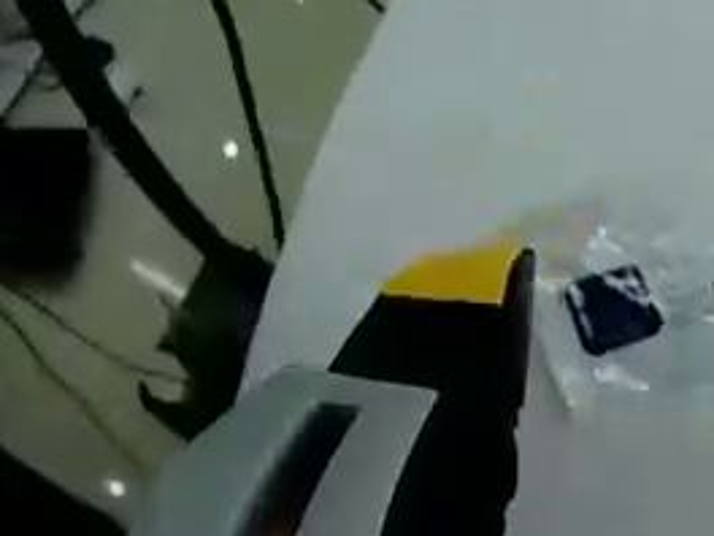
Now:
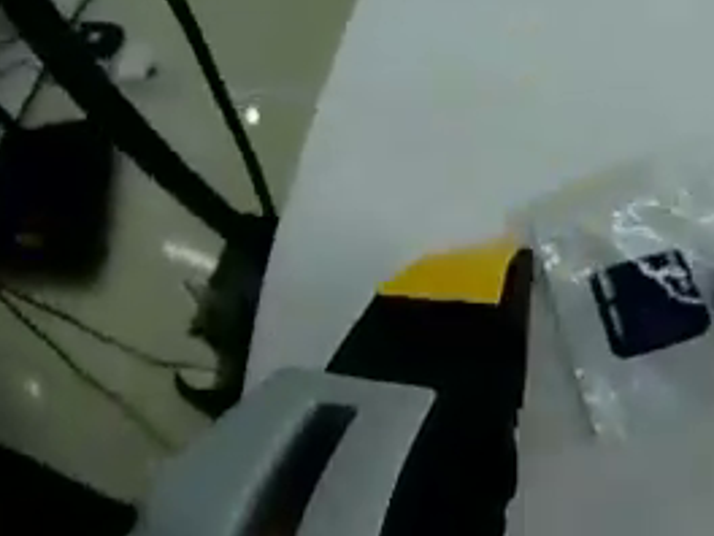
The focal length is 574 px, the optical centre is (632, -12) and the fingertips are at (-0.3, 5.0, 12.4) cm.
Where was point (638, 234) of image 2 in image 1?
[606, 249]
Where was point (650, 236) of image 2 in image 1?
[616, 252]
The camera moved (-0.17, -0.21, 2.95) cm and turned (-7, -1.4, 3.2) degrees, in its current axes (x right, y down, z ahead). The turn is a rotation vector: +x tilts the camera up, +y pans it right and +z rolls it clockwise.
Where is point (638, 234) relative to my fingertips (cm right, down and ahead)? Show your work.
Match in image 1: (606, 249)
Lens distortion: too large to triangulate
Depth ≈ 13.0 cm
Right of the camera ≈ 0.1 cm
Down from the camera ≈ 5.9 cm
Offset = (right, down, depth) − fingertips = (0.1, 5.9, 13.0) − (-0.3, 5.0, 12.4) = (0.4, 0.9, 0.6) cm
Between the fingers? maybe
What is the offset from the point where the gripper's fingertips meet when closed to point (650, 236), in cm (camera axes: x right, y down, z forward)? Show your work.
Match in image 1: (616, 252)
Lens distortion: too large to triangulate
Depth ≈ 13.0 cm
Right of the camera ≈ 0.4 cm
Down from the camera ≈ 6.0 cm
Offset = (right, down, depth) − fingertips = (0.4, 6.0, 13.0) − (-0.3, 5.0, 12.4) = (0.7, 1.0, 0.6) cm
Between the fingers? maybe
